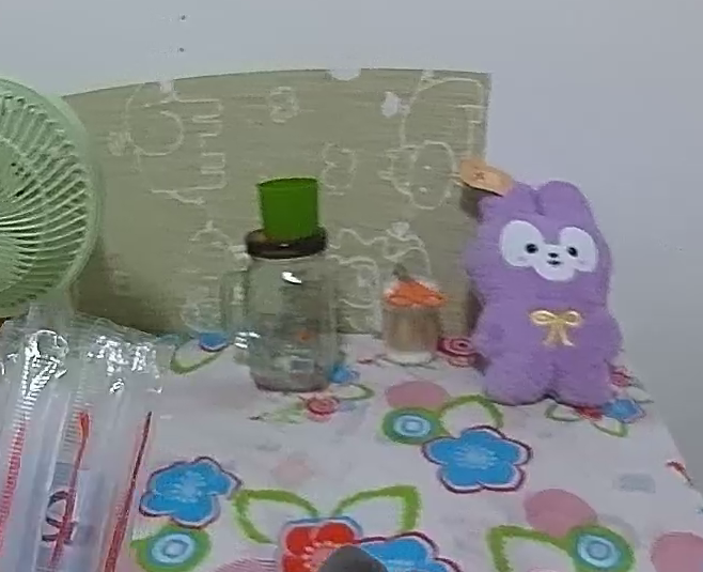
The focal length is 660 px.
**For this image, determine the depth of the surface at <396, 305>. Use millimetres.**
About 588 millimetres.

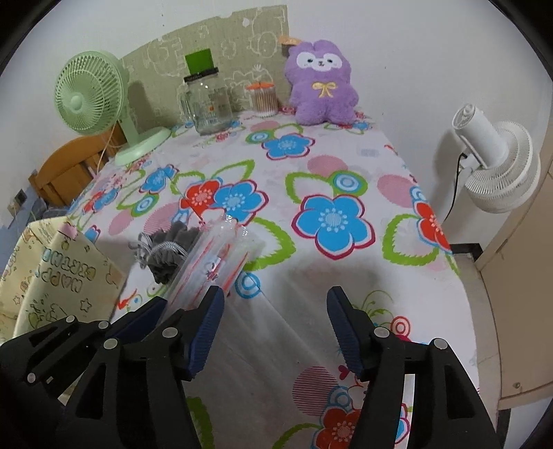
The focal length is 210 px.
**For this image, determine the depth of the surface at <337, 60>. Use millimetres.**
About 301 millimetres.

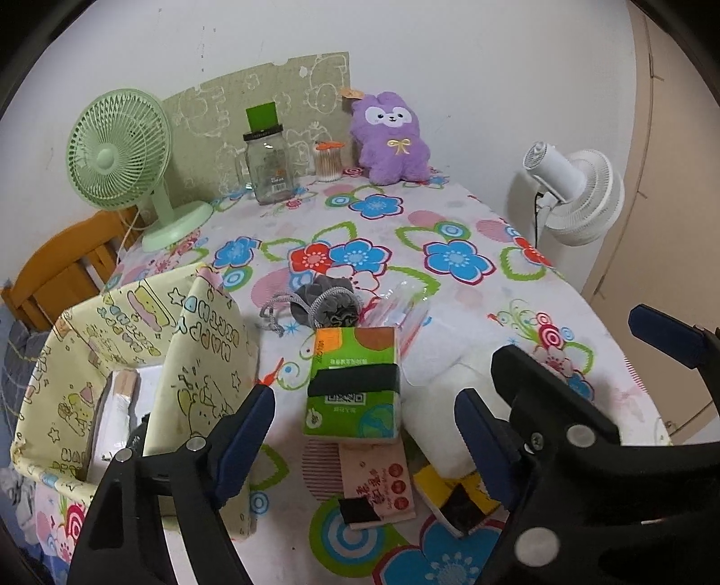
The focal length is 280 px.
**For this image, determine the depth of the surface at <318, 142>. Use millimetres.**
About 513 millimetres.

